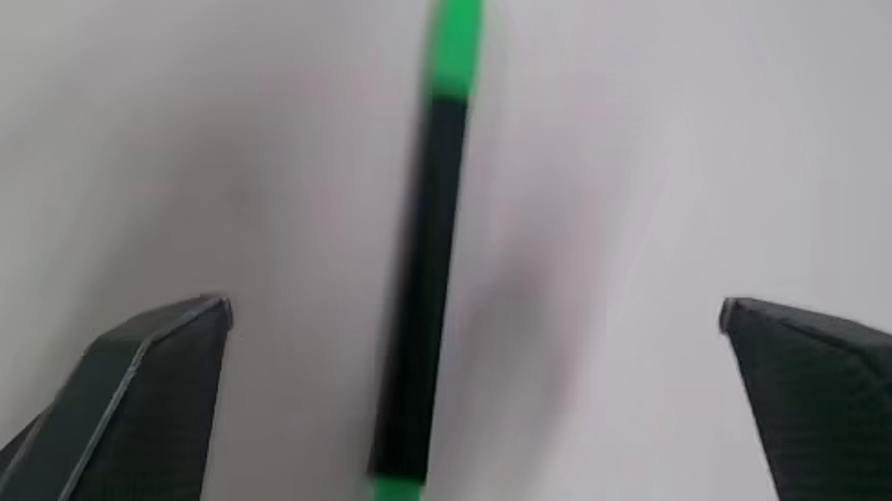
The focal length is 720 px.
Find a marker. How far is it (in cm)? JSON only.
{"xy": [400, 451], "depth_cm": 15.2}
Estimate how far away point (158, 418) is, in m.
0.074
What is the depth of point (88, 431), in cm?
6.3
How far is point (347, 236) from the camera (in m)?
0.163
